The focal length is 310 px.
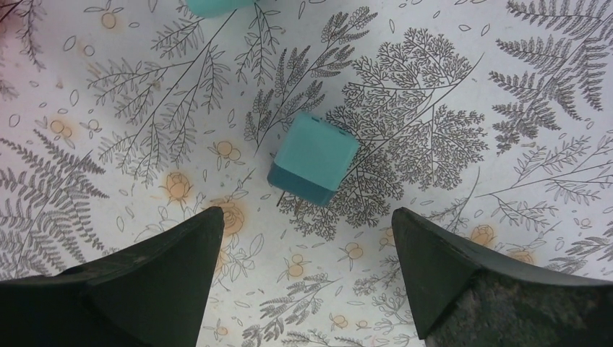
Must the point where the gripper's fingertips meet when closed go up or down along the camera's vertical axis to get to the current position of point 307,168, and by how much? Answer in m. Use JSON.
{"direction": "up", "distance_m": 0.024}

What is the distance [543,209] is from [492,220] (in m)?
0.04

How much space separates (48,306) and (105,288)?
14 mm

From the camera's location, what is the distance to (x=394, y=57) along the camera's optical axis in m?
0.18

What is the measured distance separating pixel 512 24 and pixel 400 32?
0.06 m

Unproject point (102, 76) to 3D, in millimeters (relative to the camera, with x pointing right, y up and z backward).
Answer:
(-127, 62, -190)

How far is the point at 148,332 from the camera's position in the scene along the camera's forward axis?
0.08 meters

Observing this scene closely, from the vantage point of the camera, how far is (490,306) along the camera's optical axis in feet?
0.23

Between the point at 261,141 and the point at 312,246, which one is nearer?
the point at 261,141

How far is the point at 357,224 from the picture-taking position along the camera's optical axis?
8.86 inches

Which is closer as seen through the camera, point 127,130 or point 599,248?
point 127,130

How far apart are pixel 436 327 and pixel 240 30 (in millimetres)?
176

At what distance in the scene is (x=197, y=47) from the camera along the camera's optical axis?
7.23 inches

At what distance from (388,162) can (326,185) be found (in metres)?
0.05

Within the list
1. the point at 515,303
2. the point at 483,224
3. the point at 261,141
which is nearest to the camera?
the point at 515,303

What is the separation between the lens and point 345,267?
0.780ft

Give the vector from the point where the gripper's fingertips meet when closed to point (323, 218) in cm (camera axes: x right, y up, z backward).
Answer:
(1.1, -1.1, -7.4)

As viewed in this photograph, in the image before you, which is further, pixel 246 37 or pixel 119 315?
pixel 246 37

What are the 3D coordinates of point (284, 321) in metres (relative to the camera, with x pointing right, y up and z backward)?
(-0.021, -0.119, -0.257)

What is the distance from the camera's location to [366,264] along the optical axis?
0.777 feet

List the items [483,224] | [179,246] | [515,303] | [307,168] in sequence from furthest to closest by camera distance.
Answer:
[483,224] → [307,168] → [179,246] → [515,303]

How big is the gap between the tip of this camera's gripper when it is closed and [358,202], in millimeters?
78

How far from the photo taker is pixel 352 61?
0.19m

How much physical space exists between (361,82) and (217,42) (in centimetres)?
8.9

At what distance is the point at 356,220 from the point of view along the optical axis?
0.22m

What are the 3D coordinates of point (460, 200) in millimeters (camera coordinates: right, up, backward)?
(106, -16, -218)

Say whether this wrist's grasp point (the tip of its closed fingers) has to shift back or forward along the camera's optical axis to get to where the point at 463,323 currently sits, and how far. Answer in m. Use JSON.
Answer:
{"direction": "back", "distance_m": 0.067}
